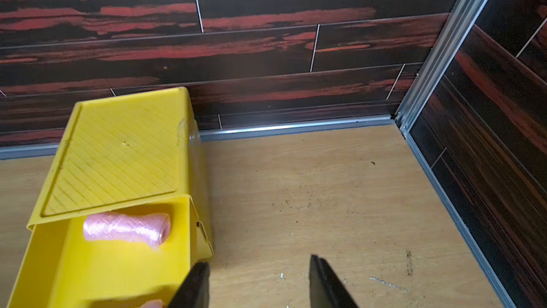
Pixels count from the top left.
Q1. After going 14 inches forward, am I still short of the pink roll located at <103, 226>? (yes/no)
A1. No.

Q2. how far sideways is the pink roll located at <103, 226> from the tool tip
A2. Left: 7.6 inches.

